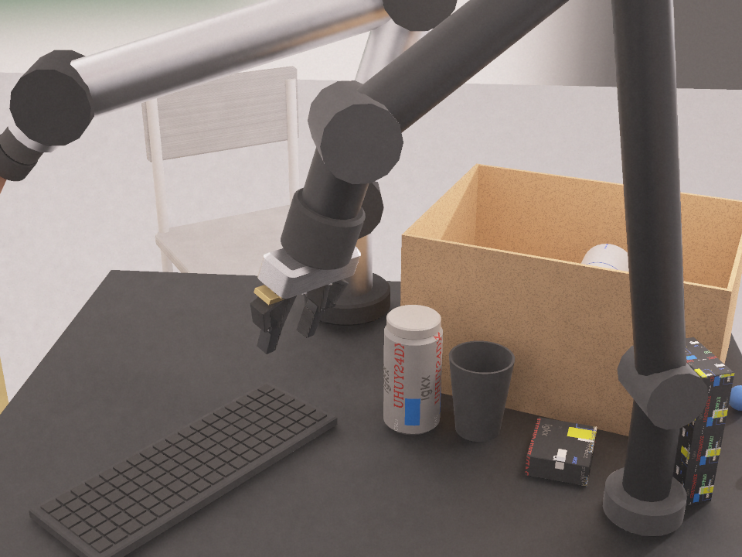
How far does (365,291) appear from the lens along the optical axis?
152.2 centimetres

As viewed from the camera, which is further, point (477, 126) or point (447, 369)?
point (477, 126)

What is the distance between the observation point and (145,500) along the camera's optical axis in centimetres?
110.2

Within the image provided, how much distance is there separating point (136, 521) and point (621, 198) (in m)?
0.81

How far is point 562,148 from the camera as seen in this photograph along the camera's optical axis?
185.41 inches

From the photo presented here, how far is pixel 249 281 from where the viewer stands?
5.394 ft

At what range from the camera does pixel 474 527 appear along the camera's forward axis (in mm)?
1087

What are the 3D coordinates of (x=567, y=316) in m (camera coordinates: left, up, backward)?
(-0.240, -0.046, -1.211)

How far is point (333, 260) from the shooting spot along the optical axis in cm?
84.8

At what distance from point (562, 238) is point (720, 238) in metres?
0.23

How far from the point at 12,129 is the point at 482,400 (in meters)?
0.72

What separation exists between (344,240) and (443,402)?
525 millimetres

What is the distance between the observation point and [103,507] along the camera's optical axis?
1092mm

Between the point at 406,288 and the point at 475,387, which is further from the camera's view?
the point at 406,288

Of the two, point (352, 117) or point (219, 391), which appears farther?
point (219, 391)

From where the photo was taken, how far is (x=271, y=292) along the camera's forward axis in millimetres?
858

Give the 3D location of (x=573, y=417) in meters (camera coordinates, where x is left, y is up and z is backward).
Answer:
(-0.257, -0.177, -1.265)
